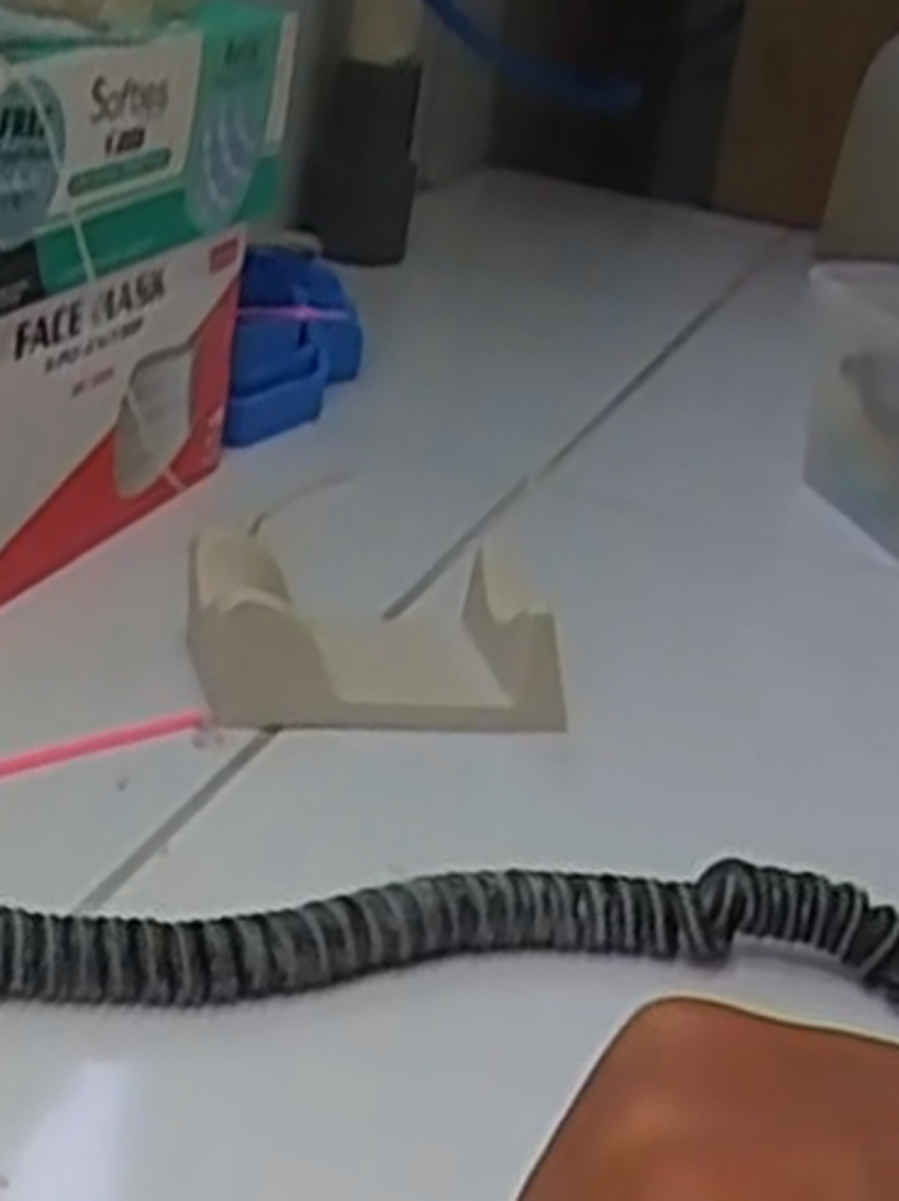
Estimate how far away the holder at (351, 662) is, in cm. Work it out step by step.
Opposite edges: (186, 626), (557, 633)
Real size: about 9.6 cm
Size in pixels = sqrt((557 - 186)^2 + (633 - 626)^2) = 371 px
Focal length: about 1790 px
Distance = focal length * real size / size in pixels = 1790 * 9.6 / 371 = 46.3 cm
